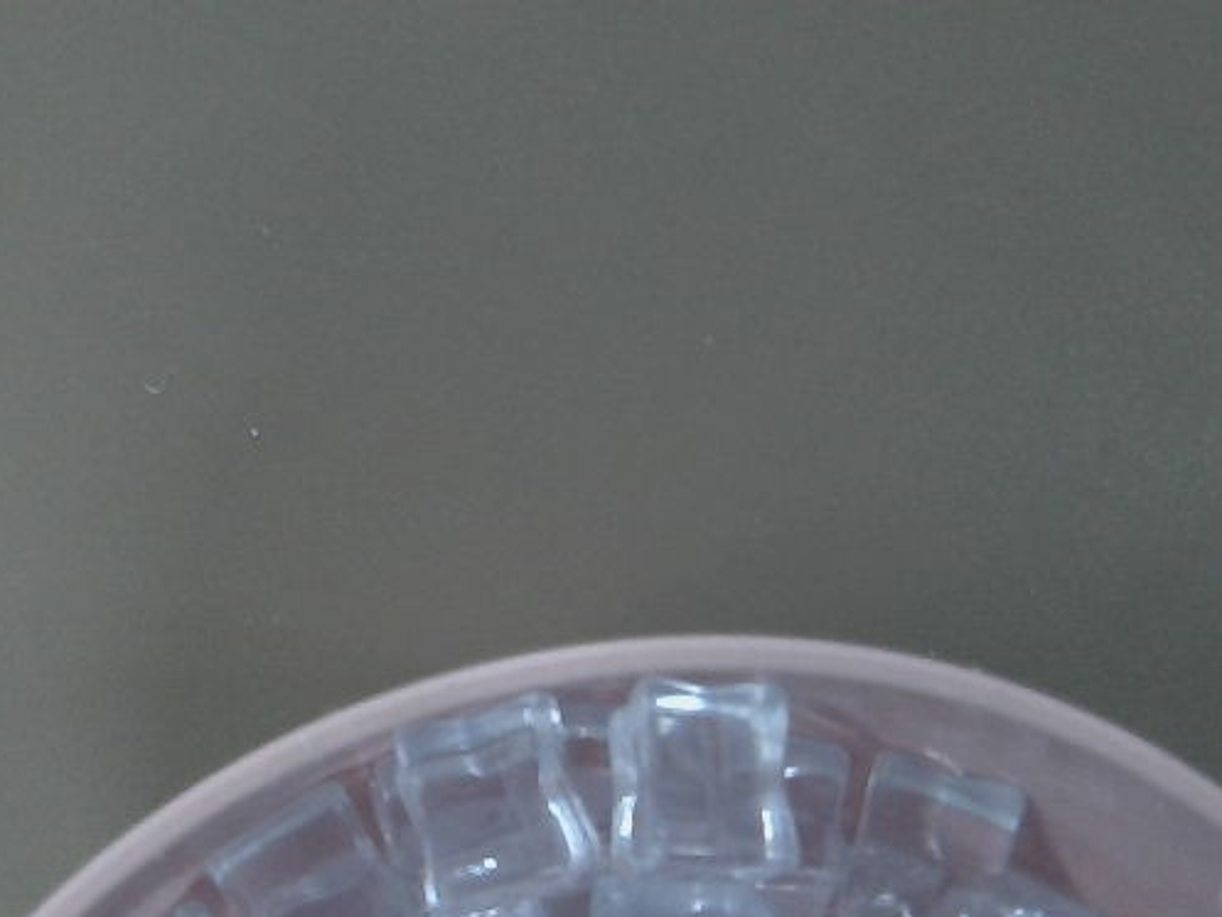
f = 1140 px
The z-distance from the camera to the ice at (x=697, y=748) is 15.7 centimetres.
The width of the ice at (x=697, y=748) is 2.3 centimetres.
